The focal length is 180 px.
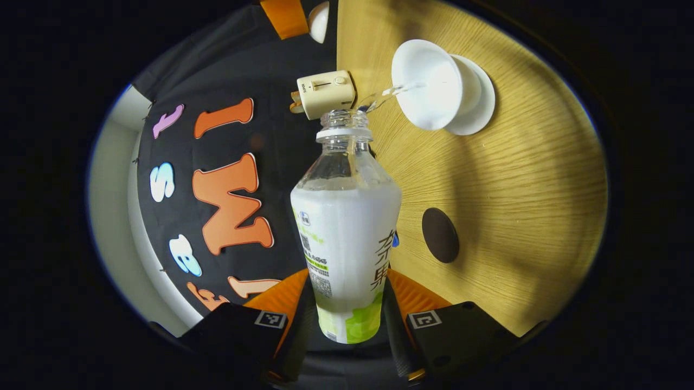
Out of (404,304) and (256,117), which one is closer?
(404,304)

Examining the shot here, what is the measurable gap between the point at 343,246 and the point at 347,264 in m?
0.013

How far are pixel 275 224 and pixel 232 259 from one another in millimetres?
238

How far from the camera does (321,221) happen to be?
0.075 m

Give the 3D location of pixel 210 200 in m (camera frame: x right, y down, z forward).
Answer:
(-0.516, 0.005, 0.506)

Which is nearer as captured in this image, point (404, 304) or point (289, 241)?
point (404, 304)

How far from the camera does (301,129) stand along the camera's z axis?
519 mm

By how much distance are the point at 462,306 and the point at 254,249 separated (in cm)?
62.1

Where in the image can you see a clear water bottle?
(346,227)

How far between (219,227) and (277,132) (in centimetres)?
43.9

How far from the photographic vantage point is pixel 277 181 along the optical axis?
58.0cm

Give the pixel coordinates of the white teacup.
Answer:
(428, 84)

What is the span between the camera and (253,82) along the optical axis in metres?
0.403

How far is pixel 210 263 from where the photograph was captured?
479 mm

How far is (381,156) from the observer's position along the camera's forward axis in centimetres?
39.2

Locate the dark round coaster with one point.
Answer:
[440, 235]

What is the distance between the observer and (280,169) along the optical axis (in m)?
0.574

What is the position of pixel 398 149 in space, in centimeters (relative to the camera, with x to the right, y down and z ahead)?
(9.0, -10.0, 28.6)

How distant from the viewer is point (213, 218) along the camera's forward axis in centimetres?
50.2
